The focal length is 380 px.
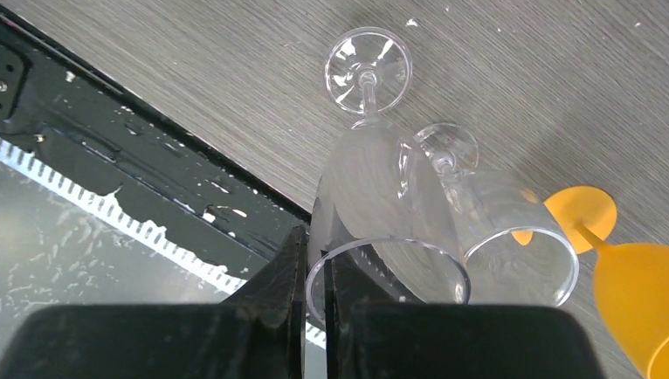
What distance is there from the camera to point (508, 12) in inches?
11.74

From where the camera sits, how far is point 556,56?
0.309 m

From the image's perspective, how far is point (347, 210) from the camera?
4.87 inches

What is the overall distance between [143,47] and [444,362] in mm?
366

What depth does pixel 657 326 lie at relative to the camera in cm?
21.8

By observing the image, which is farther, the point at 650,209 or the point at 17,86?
the point at 650,209

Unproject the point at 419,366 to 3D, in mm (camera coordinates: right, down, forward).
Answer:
(7, 14, 31)

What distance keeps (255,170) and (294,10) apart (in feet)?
0.477

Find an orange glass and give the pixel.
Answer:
(642, 306)

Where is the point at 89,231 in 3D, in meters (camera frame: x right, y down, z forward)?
(-0.264, 0.046, 0.396)

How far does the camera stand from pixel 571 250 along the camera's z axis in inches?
7.01

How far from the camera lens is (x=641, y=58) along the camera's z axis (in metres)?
0.306

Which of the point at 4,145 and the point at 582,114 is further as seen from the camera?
the point at 4,145

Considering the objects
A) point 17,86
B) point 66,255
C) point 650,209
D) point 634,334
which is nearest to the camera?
point 634,334

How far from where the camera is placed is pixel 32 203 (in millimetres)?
387

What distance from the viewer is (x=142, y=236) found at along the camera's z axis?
1.294 feet

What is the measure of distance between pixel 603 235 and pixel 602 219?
0.058ft

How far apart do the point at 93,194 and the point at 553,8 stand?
1.471ft

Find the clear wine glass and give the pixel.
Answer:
[371,193]
